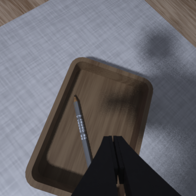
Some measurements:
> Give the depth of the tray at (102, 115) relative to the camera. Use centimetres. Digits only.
21.1
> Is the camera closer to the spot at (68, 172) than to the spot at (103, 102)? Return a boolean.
true
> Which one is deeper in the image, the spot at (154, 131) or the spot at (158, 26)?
spot at (158, 26)
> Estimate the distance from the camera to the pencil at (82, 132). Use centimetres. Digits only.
19.6
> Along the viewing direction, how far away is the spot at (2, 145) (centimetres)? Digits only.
19.0
